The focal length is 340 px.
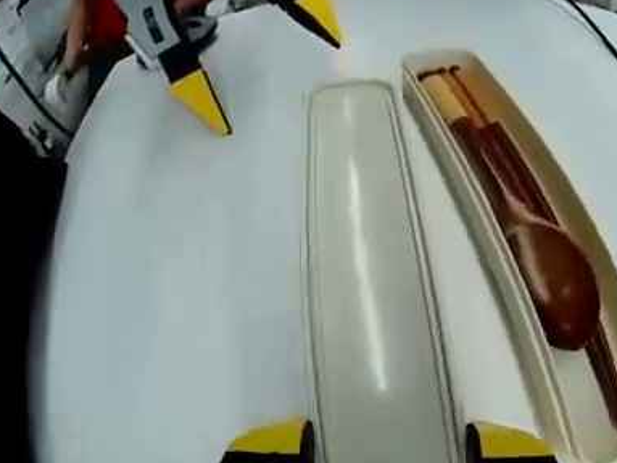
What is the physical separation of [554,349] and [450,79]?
6.71 inches

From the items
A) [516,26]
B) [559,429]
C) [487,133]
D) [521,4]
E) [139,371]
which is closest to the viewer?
[559,429]

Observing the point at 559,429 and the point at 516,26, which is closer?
the point at 559,429

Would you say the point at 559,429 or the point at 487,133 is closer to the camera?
the point at 559,429

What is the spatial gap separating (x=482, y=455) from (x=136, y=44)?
25.8 cm

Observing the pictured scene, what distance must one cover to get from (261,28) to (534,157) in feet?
0.917

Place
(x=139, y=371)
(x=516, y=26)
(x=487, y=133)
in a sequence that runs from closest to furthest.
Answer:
(x=139, y=371), (x=487, y=133), (x=516, y=26)

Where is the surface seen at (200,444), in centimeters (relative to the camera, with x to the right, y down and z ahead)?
(-5.1, 8.7, 12.0)

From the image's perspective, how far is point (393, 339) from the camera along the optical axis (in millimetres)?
122

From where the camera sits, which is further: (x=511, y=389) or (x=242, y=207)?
(x=242, y=207)

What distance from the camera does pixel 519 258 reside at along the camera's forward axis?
0.386 ft

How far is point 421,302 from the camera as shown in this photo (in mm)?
128

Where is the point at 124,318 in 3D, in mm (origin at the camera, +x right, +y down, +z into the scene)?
(-100, 41, 159)

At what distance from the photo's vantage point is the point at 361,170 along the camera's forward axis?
0.560ft

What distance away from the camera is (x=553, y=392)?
9.1 cm

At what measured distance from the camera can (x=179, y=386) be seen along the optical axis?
0.444 ft

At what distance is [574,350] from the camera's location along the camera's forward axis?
96 millimetres

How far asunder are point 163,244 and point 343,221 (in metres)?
0.099

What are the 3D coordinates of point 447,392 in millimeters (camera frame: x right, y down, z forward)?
(49, 59, 107)

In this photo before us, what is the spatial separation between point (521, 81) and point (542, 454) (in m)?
0.241

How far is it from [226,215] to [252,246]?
0.086ft

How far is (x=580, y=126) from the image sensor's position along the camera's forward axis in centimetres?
16.9

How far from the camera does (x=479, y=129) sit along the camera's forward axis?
16.5 centimetres
